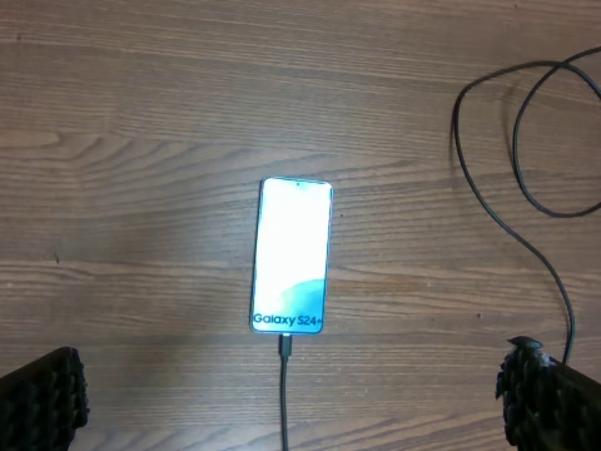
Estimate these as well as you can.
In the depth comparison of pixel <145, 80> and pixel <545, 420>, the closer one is pixel <545, 420>.
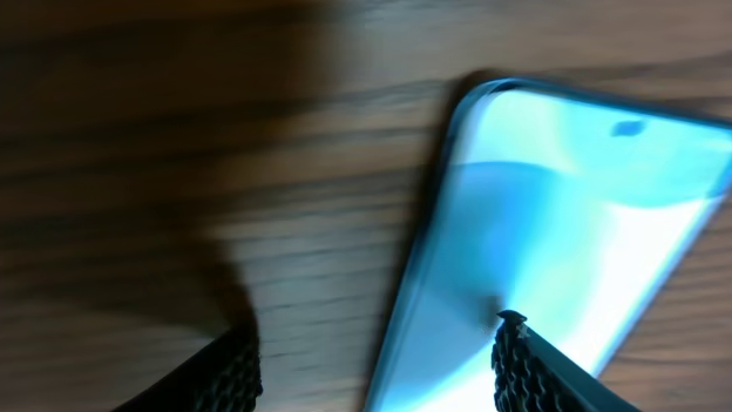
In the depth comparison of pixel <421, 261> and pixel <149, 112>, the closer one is pixel <149, 112>.
